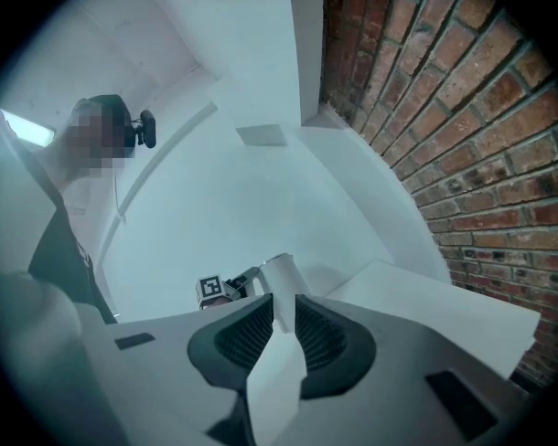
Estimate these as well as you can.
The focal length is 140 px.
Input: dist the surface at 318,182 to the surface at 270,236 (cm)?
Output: 33 cm.
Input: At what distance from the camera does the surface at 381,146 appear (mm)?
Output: 368 mm.
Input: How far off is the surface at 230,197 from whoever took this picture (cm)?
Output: 68 cm.
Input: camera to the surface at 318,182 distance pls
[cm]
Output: 59 cm.
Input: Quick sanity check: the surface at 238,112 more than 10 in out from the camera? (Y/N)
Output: Y.
